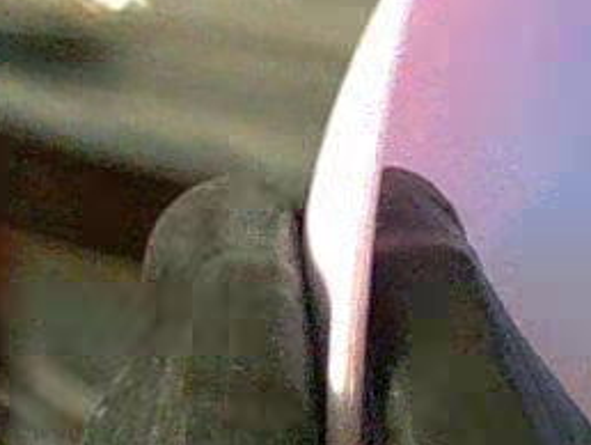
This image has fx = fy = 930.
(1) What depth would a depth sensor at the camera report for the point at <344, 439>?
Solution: It's roughly 6.5 cm from the lens.
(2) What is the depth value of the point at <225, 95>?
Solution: It's about 45.0 cm away.
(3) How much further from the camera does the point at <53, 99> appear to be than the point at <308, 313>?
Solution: Looks like 32.8 cm.
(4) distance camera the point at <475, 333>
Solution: Roughly 6.5 cm.
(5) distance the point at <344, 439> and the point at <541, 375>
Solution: About 1.4 cm.
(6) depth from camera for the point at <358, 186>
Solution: About 6.9 cm.
